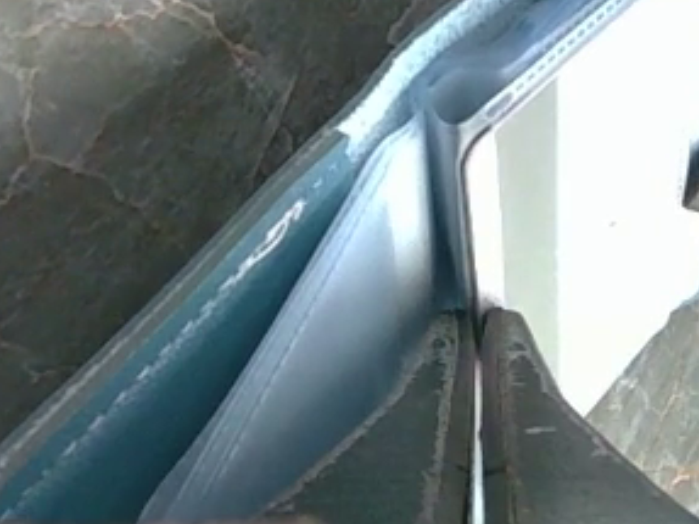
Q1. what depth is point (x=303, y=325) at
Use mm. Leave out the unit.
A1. 120

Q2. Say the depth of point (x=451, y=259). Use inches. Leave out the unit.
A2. 5.5

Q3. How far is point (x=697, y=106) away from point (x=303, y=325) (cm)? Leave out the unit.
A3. 8.3

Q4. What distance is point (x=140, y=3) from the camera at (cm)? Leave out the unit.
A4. 12.5

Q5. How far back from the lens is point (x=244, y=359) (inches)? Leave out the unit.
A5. 4.7

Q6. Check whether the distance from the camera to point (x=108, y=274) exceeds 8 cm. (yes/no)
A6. yes

